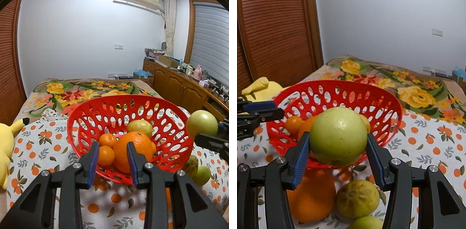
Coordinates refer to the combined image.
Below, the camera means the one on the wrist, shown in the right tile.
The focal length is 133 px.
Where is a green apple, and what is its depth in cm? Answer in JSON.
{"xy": [338, 136], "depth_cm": 9.8}
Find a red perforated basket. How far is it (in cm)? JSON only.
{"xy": [376, 98], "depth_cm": 28.2}
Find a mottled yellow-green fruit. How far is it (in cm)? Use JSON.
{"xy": [357, 199], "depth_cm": 12.7}
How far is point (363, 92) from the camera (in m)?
0.308
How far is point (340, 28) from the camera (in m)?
2.003
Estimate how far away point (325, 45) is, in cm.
231.7
